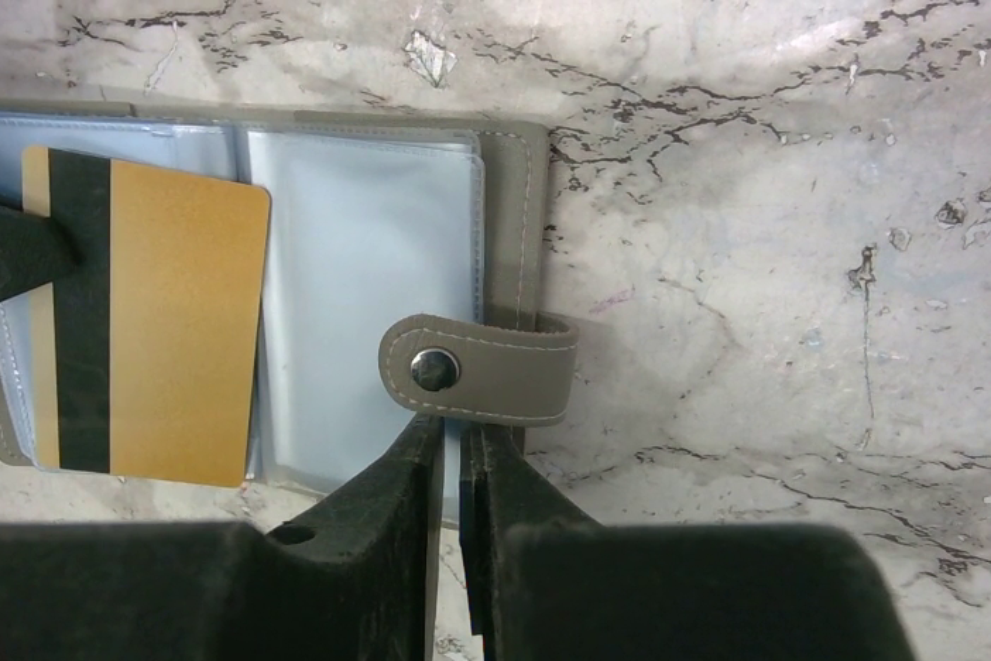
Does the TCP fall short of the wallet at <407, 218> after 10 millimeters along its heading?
yes
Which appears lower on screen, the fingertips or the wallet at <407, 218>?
the fingertips
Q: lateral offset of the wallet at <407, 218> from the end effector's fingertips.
left: 10 millimeters
